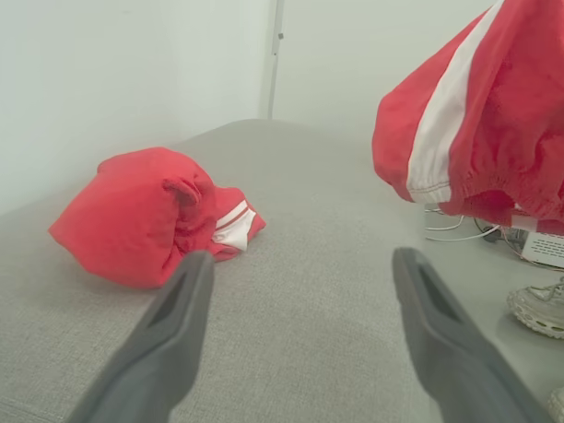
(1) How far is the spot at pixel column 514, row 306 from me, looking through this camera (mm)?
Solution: 1053 millimeters
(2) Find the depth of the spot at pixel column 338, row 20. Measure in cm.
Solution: 148.5 centimeters
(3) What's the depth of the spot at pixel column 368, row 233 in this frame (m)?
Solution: 0.576 meters
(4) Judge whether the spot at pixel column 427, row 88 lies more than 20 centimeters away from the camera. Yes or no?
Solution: Yes
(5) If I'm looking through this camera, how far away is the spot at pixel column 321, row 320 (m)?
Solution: 0.407 meters
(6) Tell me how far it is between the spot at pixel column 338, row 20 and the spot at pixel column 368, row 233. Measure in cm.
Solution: 112.1 centimeters
